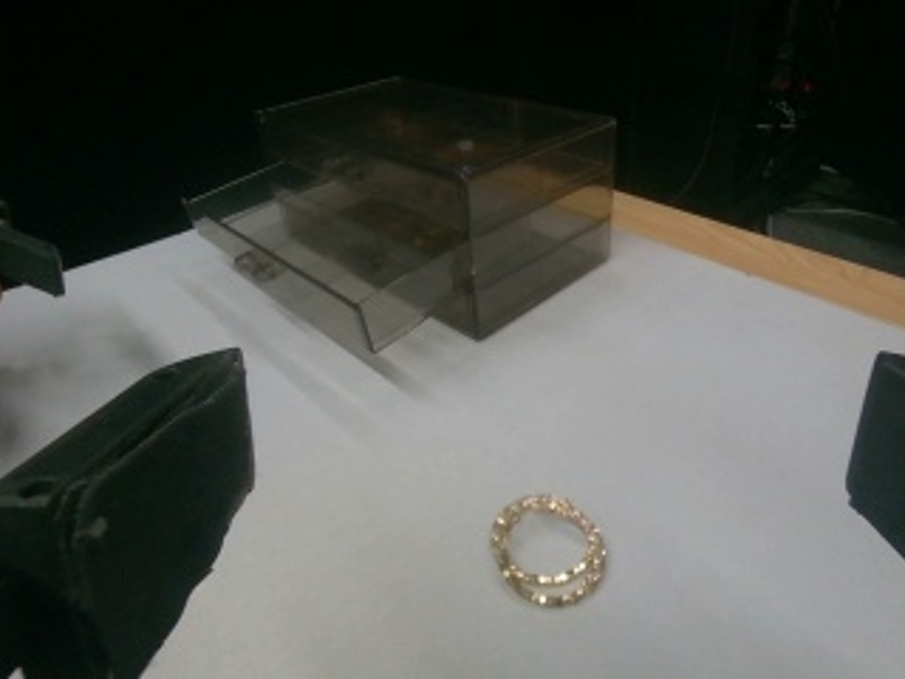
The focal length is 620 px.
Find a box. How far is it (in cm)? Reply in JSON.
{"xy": [422, 210], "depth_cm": 35.8}
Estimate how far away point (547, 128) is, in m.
0.420
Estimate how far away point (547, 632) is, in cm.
22.8
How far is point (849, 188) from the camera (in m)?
2.046
